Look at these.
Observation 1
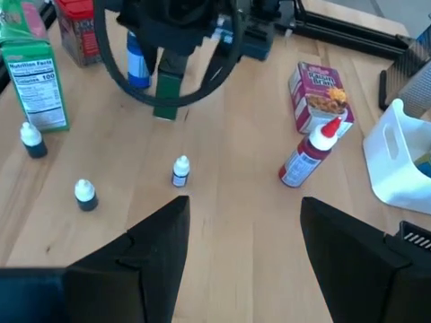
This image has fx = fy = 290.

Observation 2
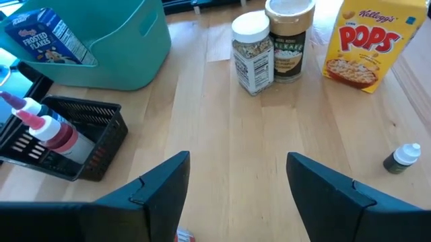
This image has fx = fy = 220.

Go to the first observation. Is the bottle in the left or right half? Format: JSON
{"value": "right"}
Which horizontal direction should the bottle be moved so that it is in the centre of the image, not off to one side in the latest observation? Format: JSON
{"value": "right"}
